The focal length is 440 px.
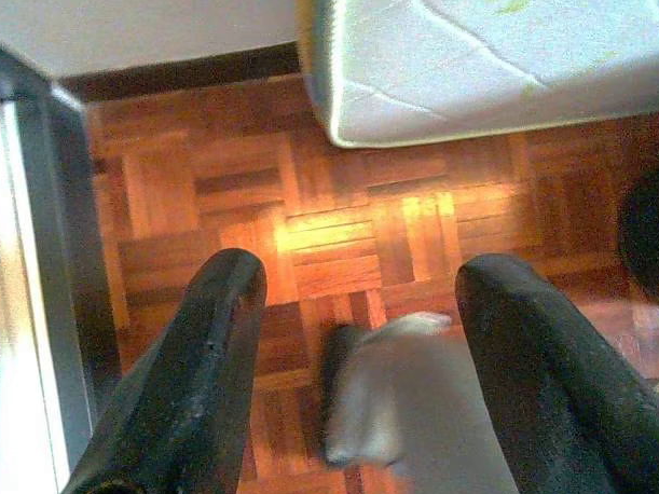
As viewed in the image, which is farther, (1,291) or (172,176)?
(172,176)

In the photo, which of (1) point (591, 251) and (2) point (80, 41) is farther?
(1) point (591, 251)

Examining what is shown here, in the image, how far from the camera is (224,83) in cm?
63.6

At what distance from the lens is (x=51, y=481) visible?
533mm

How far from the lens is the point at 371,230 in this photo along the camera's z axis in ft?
2.100

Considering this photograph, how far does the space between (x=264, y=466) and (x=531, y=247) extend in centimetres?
50.2

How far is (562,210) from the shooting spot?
0.646m

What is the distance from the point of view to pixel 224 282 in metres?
0.082

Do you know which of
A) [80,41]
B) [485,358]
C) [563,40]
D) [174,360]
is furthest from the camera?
[80,41]

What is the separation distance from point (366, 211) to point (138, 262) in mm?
338

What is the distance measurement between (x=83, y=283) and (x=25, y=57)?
0.912 feet

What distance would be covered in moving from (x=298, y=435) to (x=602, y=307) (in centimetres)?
48.8

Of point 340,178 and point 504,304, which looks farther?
point 340,178

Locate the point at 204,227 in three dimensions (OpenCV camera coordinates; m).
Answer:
(-0.181, -0.029, 0.637)

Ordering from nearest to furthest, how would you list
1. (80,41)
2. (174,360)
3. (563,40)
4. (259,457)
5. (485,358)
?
1. (174,360)
2. (485,358)
3. (563,40)
4. (80,41)
5. (259,457)

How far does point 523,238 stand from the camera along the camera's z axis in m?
0.643

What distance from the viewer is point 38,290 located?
0.535 meters

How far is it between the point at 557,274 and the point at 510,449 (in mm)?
644

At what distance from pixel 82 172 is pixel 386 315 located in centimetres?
47.5

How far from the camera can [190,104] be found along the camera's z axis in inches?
25.12

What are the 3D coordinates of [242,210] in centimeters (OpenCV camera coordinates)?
(-12.7, -5.2, 63.8)

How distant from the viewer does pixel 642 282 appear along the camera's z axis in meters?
0.642

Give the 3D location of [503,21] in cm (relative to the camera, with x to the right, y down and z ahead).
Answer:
(12.1, -15.7, 30.2)
